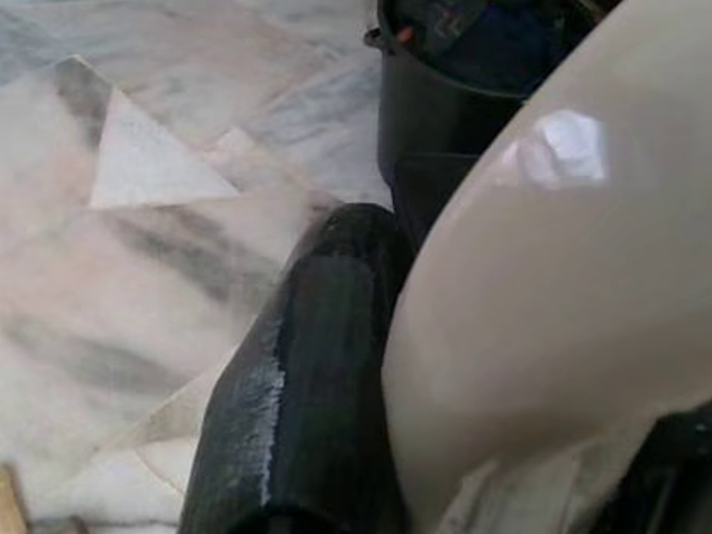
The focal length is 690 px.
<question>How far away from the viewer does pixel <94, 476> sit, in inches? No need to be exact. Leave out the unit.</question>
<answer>31</answer>
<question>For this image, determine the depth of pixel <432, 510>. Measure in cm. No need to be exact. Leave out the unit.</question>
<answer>7</answer>
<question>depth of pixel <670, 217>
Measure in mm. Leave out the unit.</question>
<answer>63</answer>
